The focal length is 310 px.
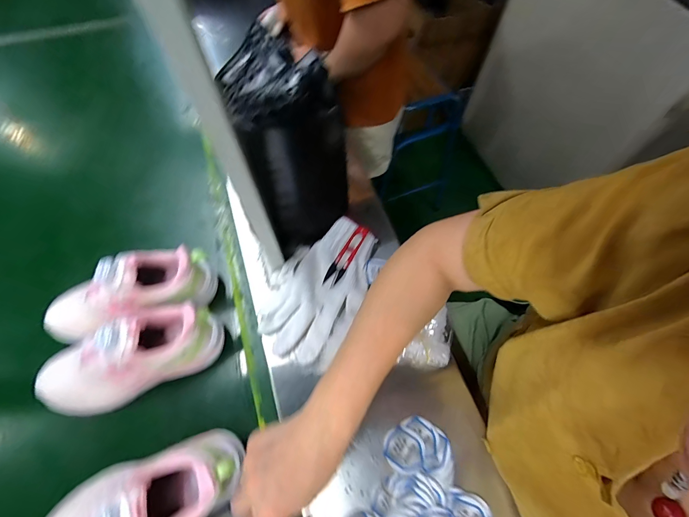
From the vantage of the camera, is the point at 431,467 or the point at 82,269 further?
the point at 82,269

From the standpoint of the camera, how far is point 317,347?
41.4cm

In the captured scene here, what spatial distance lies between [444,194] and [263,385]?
1072 mm

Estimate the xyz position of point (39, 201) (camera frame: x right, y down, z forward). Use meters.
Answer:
(-0.574, -0.106, 0.588)

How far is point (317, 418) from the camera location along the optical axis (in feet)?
0.948

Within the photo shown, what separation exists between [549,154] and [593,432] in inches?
65.41

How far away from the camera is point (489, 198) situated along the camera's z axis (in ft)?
0.938

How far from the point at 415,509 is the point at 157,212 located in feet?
1.859

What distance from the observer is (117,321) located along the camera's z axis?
1.198 feet

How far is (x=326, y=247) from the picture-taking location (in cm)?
46.0

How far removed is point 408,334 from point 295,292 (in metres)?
0.186

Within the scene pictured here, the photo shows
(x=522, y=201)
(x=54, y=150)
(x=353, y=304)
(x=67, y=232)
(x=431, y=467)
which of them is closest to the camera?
(x=522, y=201)

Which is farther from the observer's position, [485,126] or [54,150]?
[485,126]

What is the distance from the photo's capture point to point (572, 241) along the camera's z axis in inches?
8.24

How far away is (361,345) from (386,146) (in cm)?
71.3

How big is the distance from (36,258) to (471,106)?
5.060ft

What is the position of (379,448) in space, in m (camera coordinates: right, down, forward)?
(0.042, 0.226, 0.373)

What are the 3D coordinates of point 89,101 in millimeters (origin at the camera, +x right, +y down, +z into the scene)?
(-529, -326, 649)

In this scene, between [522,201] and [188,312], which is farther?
[188,312]

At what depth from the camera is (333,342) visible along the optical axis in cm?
39.2

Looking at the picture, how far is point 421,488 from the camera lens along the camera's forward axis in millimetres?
347

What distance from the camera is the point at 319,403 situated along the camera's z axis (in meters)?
0.295

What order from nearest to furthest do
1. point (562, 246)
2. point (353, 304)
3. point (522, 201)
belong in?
point (562, 246) → point (522, 201) → point (353, 304)
